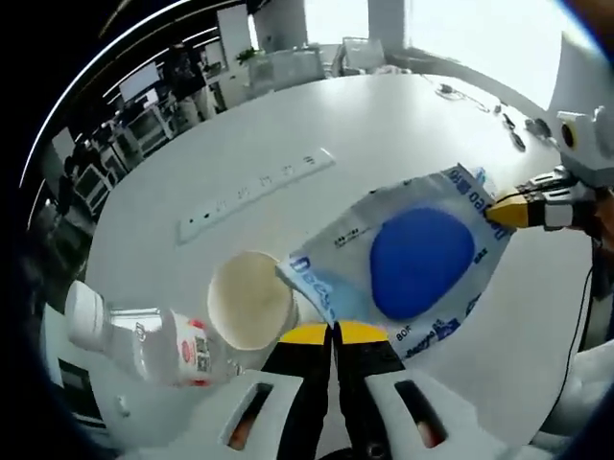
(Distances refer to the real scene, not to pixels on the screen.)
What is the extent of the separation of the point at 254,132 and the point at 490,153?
0.590 metres

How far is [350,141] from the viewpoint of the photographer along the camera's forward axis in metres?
0.370

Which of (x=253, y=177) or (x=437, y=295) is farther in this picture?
(x=253, y=177)

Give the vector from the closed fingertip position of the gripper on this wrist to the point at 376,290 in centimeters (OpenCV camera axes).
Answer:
(3.7, -1.2, 1.2)

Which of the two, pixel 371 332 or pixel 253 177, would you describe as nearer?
pixel 371 332

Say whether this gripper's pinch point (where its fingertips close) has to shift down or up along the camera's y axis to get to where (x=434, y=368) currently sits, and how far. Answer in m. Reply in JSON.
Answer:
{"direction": "down", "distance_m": 0.080}

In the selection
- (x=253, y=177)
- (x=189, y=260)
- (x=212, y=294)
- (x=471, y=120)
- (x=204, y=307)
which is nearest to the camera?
(x=212, y=294)

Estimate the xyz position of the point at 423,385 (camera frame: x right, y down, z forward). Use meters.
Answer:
(0.031, 0.049, 0.048)

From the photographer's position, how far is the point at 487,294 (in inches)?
7.19

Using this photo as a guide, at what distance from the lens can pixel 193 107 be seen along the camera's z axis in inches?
62.56

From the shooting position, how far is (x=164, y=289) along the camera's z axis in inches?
8.60

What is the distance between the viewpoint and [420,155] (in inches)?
13.14

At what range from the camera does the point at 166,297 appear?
0.212 meters

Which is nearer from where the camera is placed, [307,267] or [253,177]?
[307,267]

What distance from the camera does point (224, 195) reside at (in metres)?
0.311

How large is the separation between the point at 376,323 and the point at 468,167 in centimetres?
36.2

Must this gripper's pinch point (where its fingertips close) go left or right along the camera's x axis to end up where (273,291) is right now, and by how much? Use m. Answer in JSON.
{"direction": "left", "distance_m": 0.035}

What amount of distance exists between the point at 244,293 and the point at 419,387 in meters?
0.135

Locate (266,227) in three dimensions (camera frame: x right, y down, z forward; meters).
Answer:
(-0.082, -0.012, 0.264)

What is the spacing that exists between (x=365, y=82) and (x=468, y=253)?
0.835 m

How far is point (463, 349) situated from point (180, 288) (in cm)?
35.3

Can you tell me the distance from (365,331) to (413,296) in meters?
0.059

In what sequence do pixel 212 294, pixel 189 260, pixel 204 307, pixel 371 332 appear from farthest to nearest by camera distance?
pixel 189 260 → pixel 204 307 → pixel 212 294 → pixel 371 332

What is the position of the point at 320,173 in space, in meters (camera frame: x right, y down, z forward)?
(-0.010, -0.100, 0.316)

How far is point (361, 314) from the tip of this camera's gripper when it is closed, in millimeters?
30

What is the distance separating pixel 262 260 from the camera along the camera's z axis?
0.147m

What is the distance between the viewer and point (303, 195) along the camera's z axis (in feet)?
0.953
